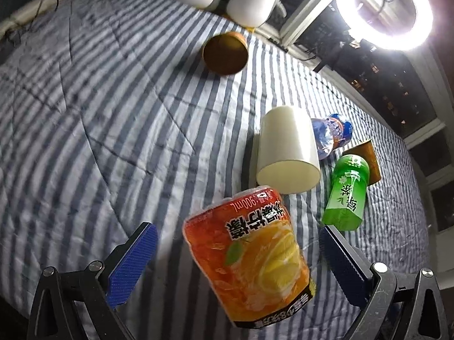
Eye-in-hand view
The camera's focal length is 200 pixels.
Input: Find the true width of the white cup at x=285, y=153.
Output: 70mm
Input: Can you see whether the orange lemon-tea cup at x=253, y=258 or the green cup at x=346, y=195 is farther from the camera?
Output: the green cup
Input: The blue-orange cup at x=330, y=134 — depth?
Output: 271mm
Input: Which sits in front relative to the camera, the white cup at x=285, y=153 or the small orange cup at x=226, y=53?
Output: the white cup
